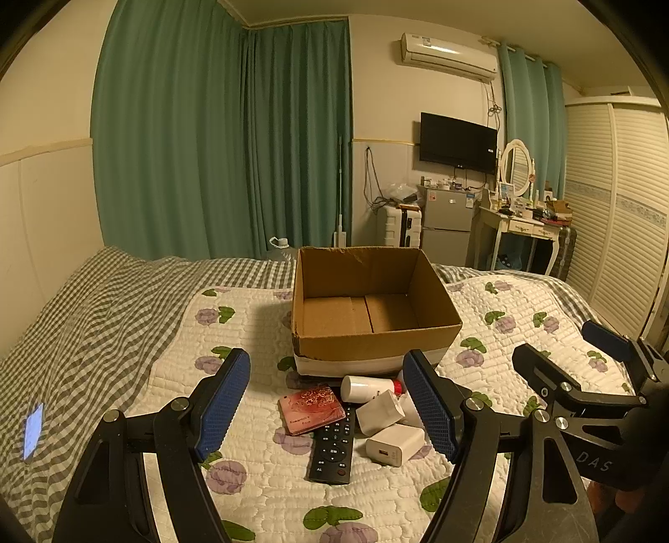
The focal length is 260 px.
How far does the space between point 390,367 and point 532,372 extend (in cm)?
22.6

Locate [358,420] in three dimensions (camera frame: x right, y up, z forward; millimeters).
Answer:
(42, -170, 291)

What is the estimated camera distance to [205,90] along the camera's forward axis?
1171 millimetres

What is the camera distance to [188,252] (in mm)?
1323

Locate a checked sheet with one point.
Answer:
[84, 318]

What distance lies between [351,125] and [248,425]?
218.8 cm

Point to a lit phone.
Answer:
[34, 430]

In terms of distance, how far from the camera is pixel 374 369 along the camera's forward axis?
31.5cm

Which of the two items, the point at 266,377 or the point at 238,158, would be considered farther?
the point at 238,158

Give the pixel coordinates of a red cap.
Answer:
[398,387]

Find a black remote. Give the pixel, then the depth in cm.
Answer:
[335, 451], 23.6 cm

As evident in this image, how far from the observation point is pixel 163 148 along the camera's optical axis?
98.9 centimetres

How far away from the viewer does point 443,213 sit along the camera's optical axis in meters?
1.667

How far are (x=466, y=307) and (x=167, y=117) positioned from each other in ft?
4.975

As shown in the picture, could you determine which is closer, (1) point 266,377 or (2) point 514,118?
(1) point 266,377

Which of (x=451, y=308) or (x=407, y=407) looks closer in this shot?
(x=407, y=407)

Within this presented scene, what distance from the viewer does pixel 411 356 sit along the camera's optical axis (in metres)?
0.109

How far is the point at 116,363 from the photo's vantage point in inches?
10.97

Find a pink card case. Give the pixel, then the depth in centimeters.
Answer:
(312, 409), 28.5 centimeters

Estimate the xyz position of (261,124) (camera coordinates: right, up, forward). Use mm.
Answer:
(-560, 1416, 1887)

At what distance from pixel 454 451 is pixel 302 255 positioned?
377mm

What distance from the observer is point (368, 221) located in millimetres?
2152
